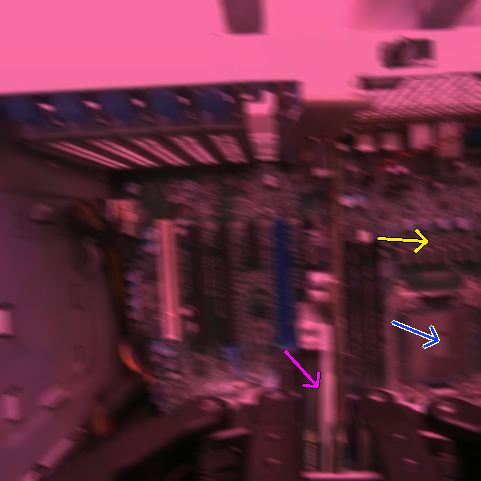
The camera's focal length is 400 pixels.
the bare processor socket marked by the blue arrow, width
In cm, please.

5.2 cm

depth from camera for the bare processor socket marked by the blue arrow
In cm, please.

29.8 cm

